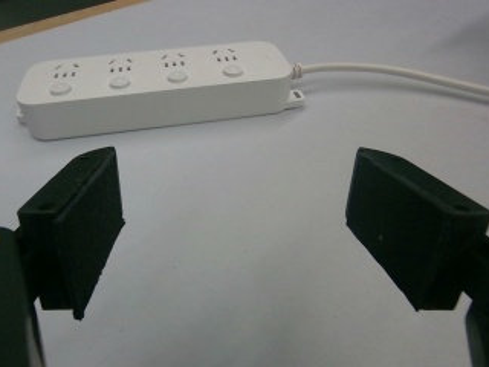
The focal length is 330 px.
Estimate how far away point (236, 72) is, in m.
0.247
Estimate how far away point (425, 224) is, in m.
0.078
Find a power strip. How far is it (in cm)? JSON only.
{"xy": [100, 95], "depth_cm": 23.2}
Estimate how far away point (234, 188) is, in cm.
20.9
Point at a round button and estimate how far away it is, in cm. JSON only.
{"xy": [61, 87], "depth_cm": 23.4}
